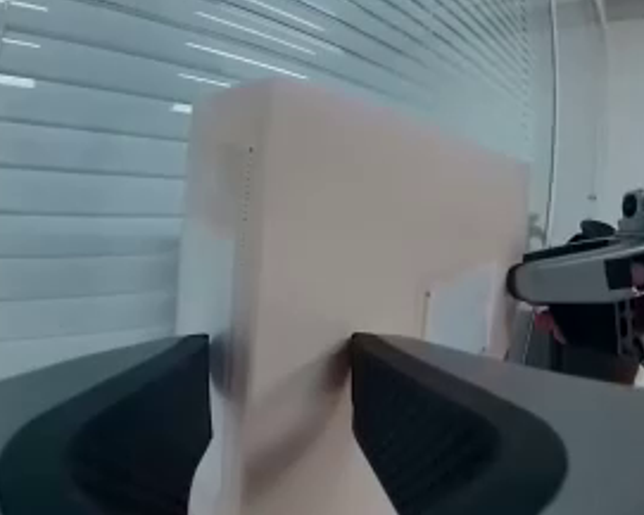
How far is the spot at pixel (x=602, y=84) from me, looking through this camera?
[1] 695 centimeters
[2] 173 centimeters
[3] 347 centimeters
2
How far is the spot at pixel (x=326, y=174) from me, looking through this camera?
[1] 19 centimeters
[2] 10 centimeters
2
How far is the spot at pixel (x=27, y=333) from me, looking through this camera?
[1] 15 centimeters
[2] 6 centimeters
[3] 24 centimeters
[4] 10 centimeters
1
How far is the spot at pixel (x=476, y=321) from me, looking through this camera?
[1] 17 centimeters
[2] 8 centimeters
1
How far is the spot at pixel (x=8, y=46) from me, looking through this camera?
[1] 37 centimeters
[2] 20 centimeters
[3] 11 centimeters
[4] 68 centimeters
3
How far is the spot at pixel (x=307, y=485) from me, looking through this camera?
[1] 27 centimeters
[2] 13 centimeters
2
